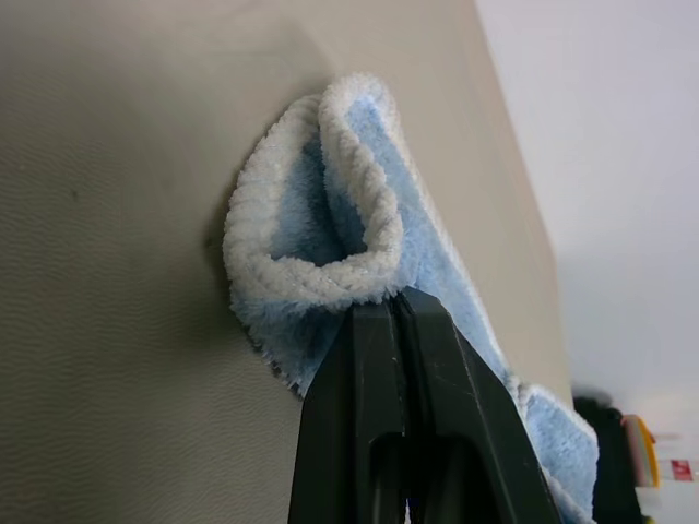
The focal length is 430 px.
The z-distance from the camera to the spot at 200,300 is 82mm.
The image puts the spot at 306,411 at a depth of 62mm.
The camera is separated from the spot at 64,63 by 71mm.
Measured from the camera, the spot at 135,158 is 79mm away.
